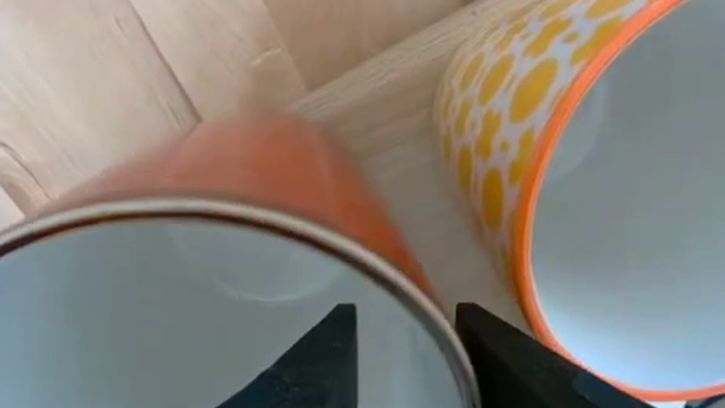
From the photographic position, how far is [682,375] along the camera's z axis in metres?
0.11

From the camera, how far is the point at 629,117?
179mm

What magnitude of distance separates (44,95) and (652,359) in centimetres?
23.5

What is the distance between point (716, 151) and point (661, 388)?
0.234ft

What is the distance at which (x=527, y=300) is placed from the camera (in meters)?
0.09

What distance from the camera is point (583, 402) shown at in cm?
6.3

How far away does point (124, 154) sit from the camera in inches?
8.91

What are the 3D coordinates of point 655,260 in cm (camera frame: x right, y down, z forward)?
(7.9, 1.5, 13.8)

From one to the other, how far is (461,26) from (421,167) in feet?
0.17

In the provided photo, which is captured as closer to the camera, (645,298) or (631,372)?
(631,372)

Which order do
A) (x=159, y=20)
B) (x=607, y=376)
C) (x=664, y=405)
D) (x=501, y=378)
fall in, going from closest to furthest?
(x=501, y=378)
(x=607, y=376)
(x=664, y=405)
(x=159, y=20)

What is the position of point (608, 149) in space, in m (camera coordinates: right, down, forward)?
(0.088, -0.019, 0.186)

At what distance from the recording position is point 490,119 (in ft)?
0.35

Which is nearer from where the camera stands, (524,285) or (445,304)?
(524,285)

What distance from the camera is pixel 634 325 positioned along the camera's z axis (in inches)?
4.70

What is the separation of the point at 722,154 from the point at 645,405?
10.4cm

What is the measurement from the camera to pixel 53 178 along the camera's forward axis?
0.23 meters
